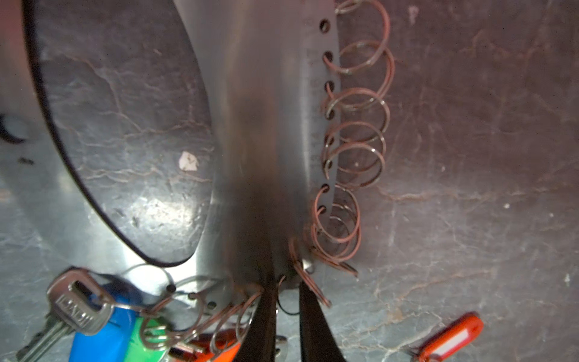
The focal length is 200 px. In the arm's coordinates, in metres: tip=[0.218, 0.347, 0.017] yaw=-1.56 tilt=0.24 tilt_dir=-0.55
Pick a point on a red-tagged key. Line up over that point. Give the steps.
Red-tagged key: at (450, 336)
Going straight down, the gripper lands at: (282, 281)
Error right in the picture ≈ 0.109 m
Error up in the picture ≈ -0.054 m
Picture right, in the arm's axes = (cos(yaw), sin(yaw)) = (cos(-1.56), sin(-1.56)) = (0.011, -1.000)
Picture up, in the arm's axes = (-sin(yaw), cos(yaw)) = (1.000, 0.011)
Move = error right × picture right + error up × picture up = 0.109 × (0.011, -1.000) + (-0.054) × (1.000, 0.011) = (-0.053, -0.110) m
Target = tip + move = (0.218, 0.347) + (-0.053, -0.110) = (0.165, 0.237) m
Length of the move = √((-0.053)² + (-0.110)²) = 0.122 m
Lined up already (within 0.02 m)? 0.122 ≥ 0.02, so no
